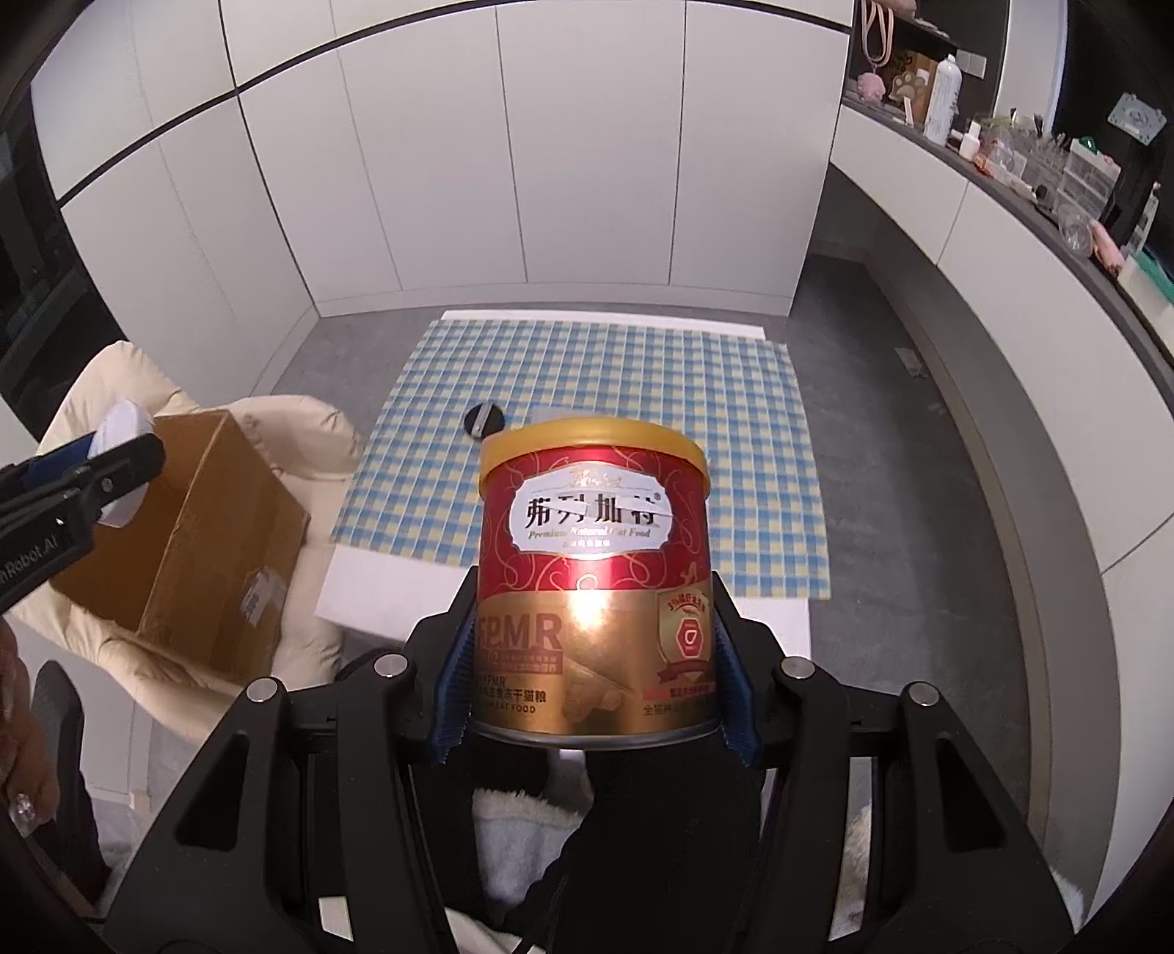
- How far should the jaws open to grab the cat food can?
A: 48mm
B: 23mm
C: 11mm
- A
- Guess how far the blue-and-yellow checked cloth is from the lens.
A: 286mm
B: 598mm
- B
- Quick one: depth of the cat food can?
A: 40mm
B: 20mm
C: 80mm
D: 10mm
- C
